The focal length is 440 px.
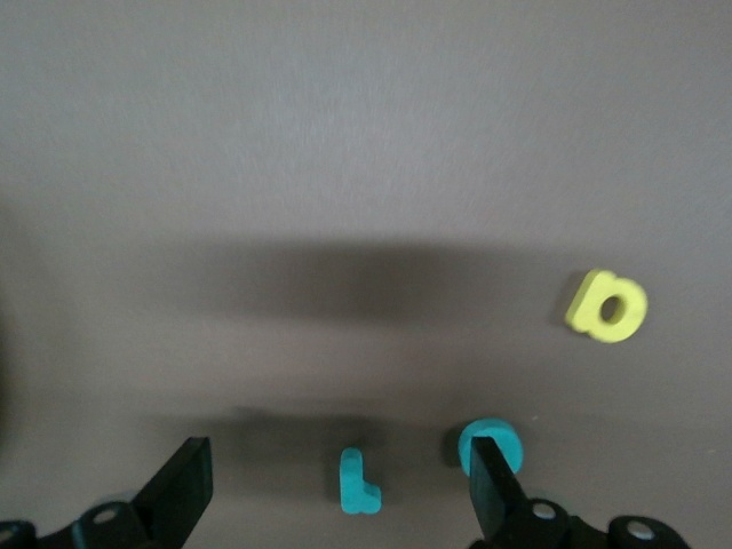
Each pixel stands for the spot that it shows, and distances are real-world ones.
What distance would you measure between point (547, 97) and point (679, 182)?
0.200ft

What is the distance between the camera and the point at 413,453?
7.26 inches

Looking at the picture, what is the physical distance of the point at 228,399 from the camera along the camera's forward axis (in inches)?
7.09

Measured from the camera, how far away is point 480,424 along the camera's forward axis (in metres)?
0.180

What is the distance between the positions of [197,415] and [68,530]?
76mm

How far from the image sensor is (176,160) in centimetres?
16.5

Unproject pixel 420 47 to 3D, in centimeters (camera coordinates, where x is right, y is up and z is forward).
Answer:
(1.8, 8.4, 15.9)

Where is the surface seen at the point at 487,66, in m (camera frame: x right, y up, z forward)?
(0.043, 0.077, 0.160)

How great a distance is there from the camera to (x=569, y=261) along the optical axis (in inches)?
6.77

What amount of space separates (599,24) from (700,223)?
84 mm

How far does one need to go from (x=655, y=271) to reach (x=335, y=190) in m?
0.129

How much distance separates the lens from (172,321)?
175 millimetres

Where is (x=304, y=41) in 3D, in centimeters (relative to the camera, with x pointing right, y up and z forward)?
(-2.3, 8.6, 15.9)

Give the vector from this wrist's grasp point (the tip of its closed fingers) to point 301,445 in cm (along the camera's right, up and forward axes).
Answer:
(-1.8, -0.7, 1.9)

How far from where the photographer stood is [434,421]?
0.182 metres

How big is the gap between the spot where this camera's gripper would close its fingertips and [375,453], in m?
0.026

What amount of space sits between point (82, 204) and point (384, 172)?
11.5 cm

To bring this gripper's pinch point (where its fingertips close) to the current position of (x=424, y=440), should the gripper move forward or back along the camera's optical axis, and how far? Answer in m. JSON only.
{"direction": "forward", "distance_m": 0.019}

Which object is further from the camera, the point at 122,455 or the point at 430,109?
the point at 122,455

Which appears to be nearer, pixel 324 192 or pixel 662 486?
pixel 324 192

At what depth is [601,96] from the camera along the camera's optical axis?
0.162 metres

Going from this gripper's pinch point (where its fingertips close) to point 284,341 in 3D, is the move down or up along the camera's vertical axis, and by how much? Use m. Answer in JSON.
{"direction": "up", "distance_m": 0.038}

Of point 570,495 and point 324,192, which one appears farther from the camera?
point 570,495

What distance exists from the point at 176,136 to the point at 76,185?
0.043 metres

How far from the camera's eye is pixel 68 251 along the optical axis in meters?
0.170
